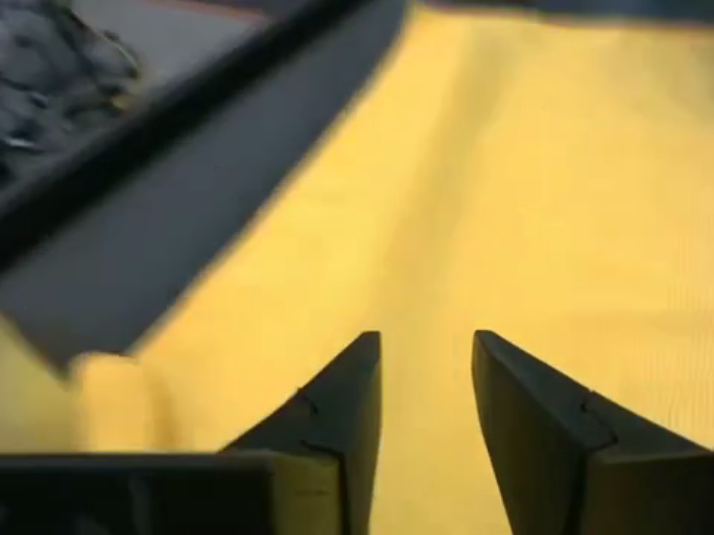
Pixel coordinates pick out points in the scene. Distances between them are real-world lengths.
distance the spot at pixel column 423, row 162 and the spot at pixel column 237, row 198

It comes to 10.5 cm.

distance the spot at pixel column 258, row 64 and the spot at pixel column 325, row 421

It comes to 35.9 cm.

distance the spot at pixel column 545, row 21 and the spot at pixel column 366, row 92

It comes to 13.7 cm.

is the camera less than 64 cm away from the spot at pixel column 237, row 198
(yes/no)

Yes.

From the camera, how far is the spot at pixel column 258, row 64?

Maybe 37.1 cm.

